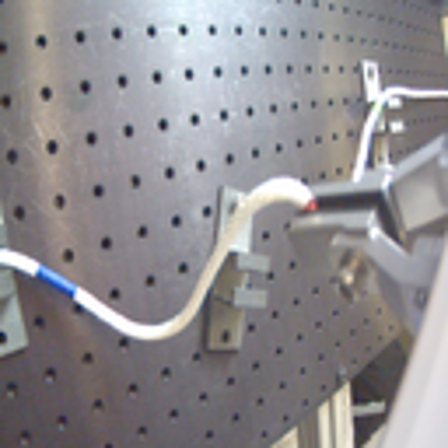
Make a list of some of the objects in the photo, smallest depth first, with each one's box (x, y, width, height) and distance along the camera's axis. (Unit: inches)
- gray metal bracket: [0, 210, 28, 147]; 7.1 in
- gray metal bracket: [206, 186, 64, 164]; 10.1 in

